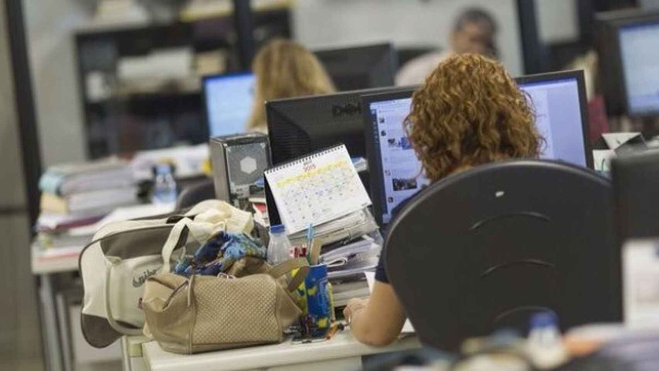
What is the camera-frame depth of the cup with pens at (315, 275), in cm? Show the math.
Edges: (310, 226), (320, 338)
Actual span across the view ≈ 25.6 cm
Apparent span = √((320 − 310)² + (338 − 226)²) = 112 px
Focal length ≈ 2050 px
Depth = focal length × actual span ÷ apparent span = 2050 × 25.6 ÷ 112 = 468.6 cm
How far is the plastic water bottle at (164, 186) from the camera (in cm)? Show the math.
Edges: (165, 163), (163, 204)
Actual span across the view ≈ 17.0 cm
Apparent span = √((165 − 163)² + (204 − 163)²) = 41 px
Depth = focal length × actual span ÷ apparent span = 2050 × 17.0 ÷ 41 = 850.0 cm
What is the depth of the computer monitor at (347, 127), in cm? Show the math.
Edges: (266, 103), (411, 90)
Actual span across the view ≈ 39.5 cm
Apparent span = √((411 − 266)² + (103 − 90)²) = 146 px
Depth = focal length × actual span ÷ apparent span = 2050 × 39.5 ÷ 146 = 554.6 cm
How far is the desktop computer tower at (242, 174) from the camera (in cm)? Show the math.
Edges: (238, 134), (238, 206)
Actual span across the view ≈ 19.5 cm
Apparent span = 206 − 134 = 72 px
Depth = focal length × actual span ÷ apparent span = 2050 × 19.5 ÷ 72 = 555.2 cm
